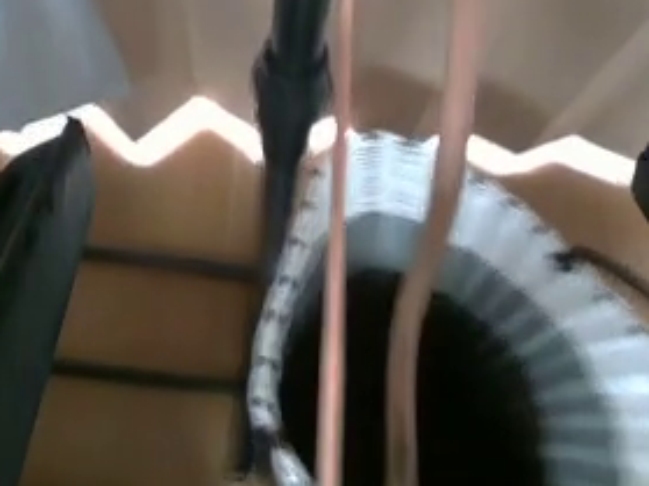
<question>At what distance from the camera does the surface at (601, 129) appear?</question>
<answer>107 centimeters.</answer>
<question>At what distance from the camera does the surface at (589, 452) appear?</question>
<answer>79 centimeters.</answer>
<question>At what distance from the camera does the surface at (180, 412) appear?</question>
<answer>99 centimeters.</answer>
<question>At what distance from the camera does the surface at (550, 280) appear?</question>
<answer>71 centimeters.</answer>
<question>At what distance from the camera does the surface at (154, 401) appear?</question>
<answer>99 centimeters.</answer>
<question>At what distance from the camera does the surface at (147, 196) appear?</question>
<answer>103 centimeters.</answer>
